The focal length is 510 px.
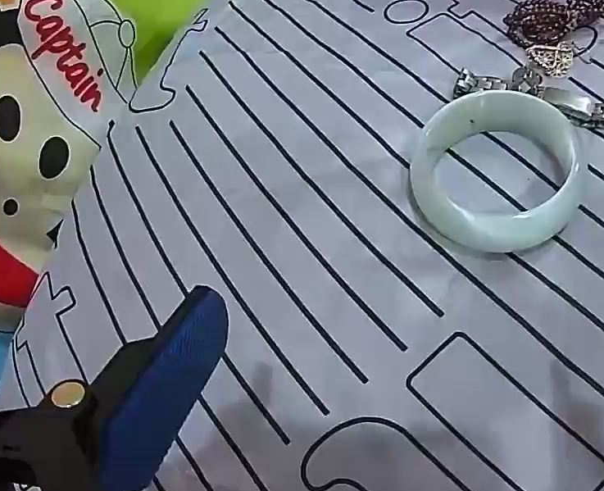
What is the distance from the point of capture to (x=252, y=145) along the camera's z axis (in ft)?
0.802

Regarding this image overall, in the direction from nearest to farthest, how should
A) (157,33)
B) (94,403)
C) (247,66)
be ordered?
1. (94,403)
2. (247,66)
3. (157,33)

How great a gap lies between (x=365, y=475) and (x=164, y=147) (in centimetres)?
18.7

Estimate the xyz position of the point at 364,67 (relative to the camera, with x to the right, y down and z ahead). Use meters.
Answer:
(0.031, -0.092, 0.248)

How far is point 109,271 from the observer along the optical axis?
0.762 feet

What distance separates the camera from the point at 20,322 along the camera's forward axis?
23.7cm

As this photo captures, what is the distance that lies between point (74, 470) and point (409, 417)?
12.7 centimetres

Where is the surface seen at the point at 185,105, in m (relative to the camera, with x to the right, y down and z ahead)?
(-0.068, -0.075, 0.272)

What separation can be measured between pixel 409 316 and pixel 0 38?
26.0 centimetres

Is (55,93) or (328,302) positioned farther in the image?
(55,93)

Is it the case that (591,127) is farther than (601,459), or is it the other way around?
(591,127)

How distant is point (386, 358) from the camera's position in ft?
0.592

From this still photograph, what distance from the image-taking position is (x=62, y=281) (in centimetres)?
23.7

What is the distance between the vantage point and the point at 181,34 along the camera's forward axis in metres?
0.311

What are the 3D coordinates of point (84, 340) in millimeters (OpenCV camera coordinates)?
(-102, 48, 218)

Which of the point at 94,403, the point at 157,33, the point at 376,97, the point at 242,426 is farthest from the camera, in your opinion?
the point at 157,33

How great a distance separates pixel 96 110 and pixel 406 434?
26.5 centimetres

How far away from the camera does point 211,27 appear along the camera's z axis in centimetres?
30.1

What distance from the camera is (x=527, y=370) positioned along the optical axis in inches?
6.37

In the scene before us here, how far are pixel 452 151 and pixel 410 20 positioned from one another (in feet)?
0.309

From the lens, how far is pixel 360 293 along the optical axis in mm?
196

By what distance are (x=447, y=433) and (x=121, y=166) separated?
0.207m

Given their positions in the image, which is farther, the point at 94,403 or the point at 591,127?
the point at 591,127
